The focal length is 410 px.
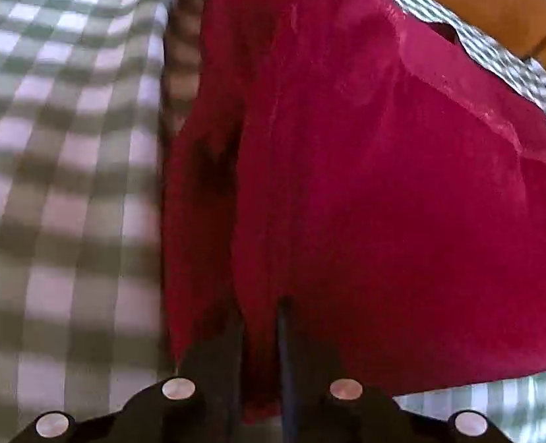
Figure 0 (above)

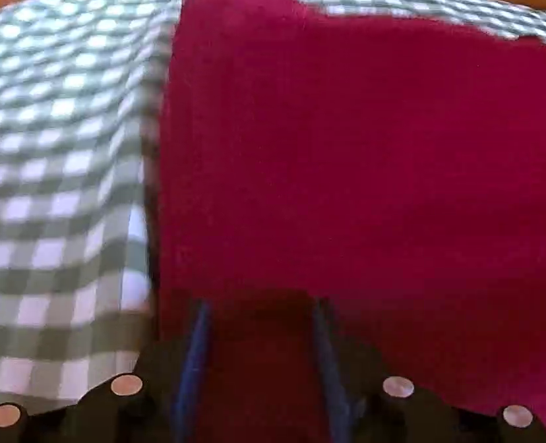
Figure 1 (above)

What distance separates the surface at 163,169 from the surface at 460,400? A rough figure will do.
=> About 14 cm
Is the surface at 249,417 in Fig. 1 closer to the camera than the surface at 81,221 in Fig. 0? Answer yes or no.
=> Yes
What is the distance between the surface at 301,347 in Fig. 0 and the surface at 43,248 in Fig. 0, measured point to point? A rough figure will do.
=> About 9 cm
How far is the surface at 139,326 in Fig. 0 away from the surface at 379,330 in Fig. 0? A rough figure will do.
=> About 9 cm
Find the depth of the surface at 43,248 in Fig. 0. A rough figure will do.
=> About 12 cm
